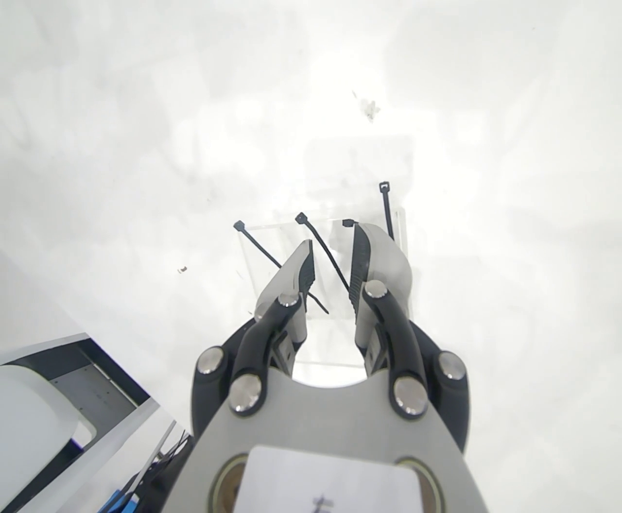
**Question:** Can you tell how far the spot at pixel [375, 348] is from the camera?
**Answer:** 7.9 cm.

**Question:** From the camera, how far is the spot at pixel [159, 46]?
**Answer:** 15.1 cm.

**Question:** What distance is the spot at pixel [525, 99] from the camera at?
**Answer:** 10.9 cm.

**Question:** Guess how far the spot at pixel [459, 310] is from the lens.
**Answer:** 14.5 cm.

**Question:** When you look at this picture and think about how far things are from the camera, which would you say is nearer, the spot at pixel [293, 213] or the spot at pixel [521, 163]?
**Answer:** The spot at pixel [521, 163].

**Question:** Depth estimate for the spot at pixel [364, 109], please.
**Answer:** 12.9 cm.

**Question:** Measure the spot at pixel [375, 348] to the spot at pixel [293, 213], straight line.
**Answer:** 10.8 cm.

